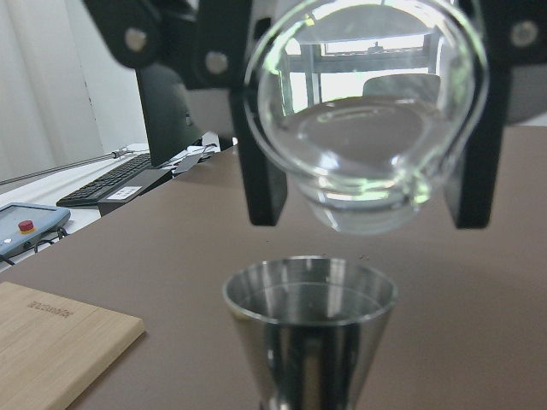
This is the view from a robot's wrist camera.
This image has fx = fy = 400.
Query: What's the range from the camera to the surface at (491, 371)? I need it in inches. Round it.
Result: I'd say 14 in.
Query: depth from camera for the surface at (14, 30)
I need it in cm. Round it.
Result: It's 213 cm away.
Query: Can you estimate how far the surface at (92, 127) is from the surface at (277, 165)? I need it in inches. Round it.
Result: ~95 in
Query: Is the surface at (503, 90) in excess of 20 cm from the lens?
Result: No.
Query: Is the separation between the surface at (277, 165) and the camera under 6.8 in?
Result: Yes.
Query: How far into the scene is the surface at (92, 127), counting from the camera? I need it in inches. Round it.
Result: The surface at (92, 127) sits about 88 in away.
